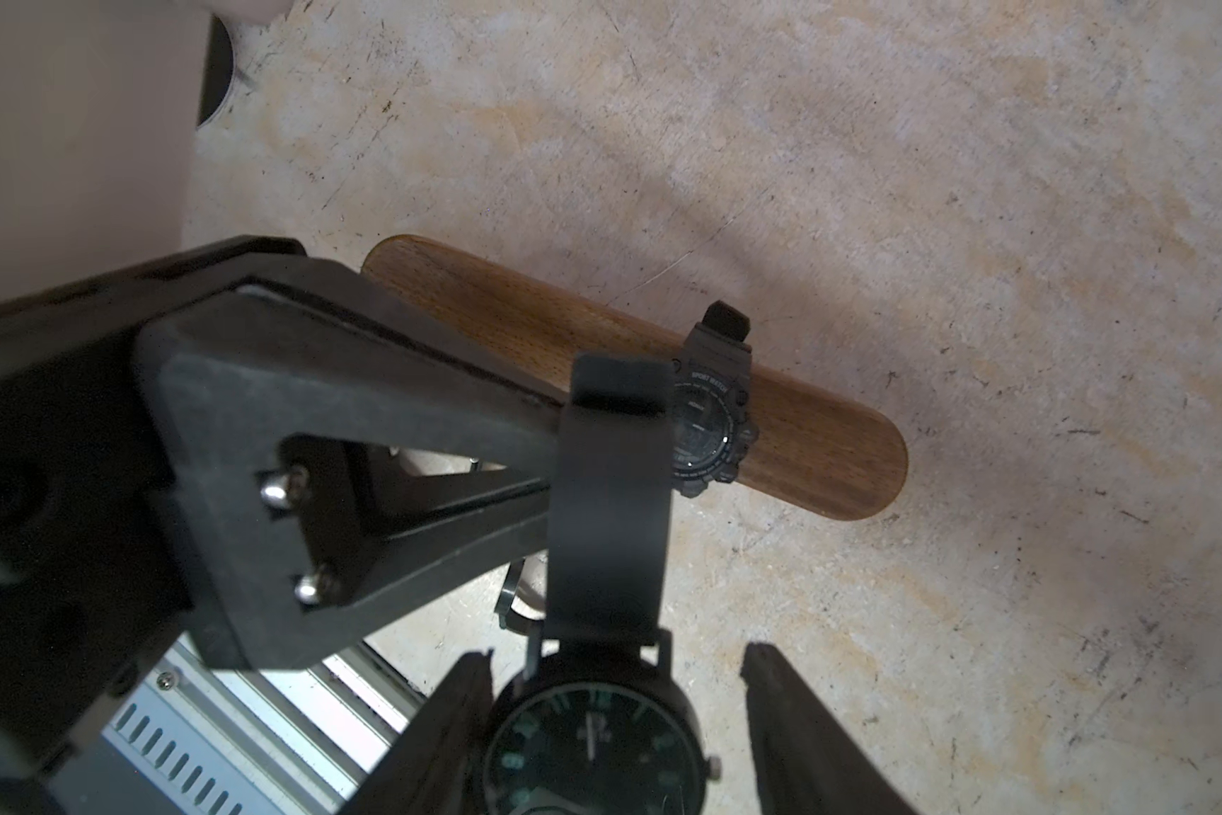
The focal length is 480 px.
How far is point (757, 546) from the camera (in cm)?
28.8
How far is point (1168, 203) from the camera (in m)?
0.286
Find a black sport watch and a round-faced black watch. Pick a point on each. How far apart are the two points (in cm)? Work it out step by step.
Black sport watch: pixel (709, 428), depth ≈ 19.1 cm
Round-faced black watch: pixel (594, 766), depth ≈ 7.8 cm
Gap across the image ≈ 6.5 cm
Depth gap = 19.1 − 7.8 = 11.3 cm
Straight-line distance = √(gap across the image² + depth gap²) = √(6.5² + 11.3²) = 13.0 cm
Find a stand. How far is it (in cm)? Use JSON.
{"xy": [811, 449], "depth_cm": 20.7}
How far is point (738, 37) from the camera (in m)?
0.298
